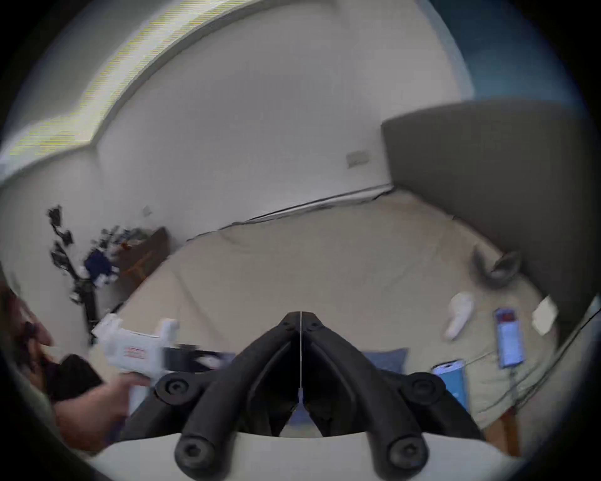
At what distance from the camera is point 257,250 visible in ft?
3.11

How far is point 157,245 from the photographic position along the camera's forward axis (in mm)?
1463

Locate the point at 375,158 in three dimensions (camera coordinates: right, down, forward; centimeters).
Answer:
(59.8, -65.1, 123.7)

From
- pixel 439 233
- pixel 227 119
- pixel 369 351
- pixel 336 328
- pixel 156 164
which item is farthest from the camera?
pixel 156 164

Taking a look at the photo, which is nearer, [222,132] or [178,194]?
[222,132]

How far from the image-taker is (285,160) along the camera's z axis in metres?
1.28

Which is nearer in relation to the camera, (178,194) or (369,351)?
(369,351)

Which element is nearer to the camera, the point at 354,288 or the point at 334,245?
the point at 354,288

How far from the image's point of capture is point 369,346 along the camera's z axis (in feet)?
1.14

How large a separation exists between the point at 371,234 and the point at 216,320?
2.392ft

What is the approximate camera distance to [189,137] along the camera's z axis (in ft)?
3.86

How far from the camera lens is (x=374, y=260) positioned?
60.5cm

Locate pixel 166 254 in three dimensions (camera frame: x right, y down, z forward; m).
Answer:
(-1.486, 0.152, 1.606)

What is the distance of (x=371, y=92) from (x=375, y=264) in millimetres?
1285

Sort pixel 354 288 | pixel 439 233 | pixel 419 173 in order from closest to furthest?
pixel 354 288
pixel 439 233
pixel 419 173

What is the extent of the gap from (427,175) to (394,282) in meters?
0.65

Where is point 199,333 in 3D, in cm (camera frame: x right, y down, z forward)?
(-34.6, 31.9, 49.7)

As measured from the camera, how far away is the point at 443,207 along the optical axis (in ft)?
2.21

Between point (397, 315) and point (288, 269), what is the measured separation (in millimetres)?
445

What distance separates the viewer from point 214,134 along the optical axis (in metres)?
1.18

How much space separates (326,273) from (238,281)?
0.38 m

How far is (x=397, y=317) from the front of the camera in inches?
15.21

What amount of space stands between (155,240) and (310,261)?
1.70 meters
